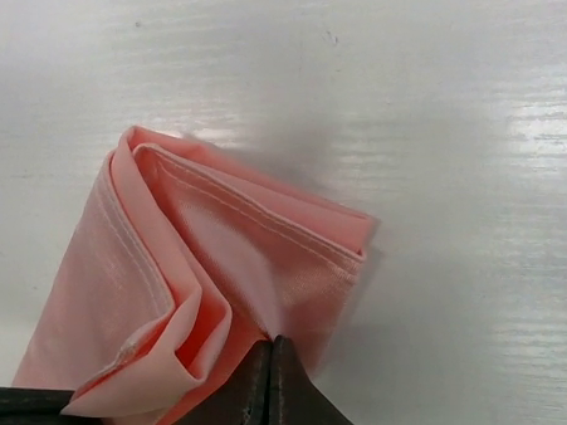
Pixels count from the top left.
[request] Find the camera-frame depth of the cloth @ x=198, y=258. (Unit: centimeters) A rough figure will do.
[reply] 14
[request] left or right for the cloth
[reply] left
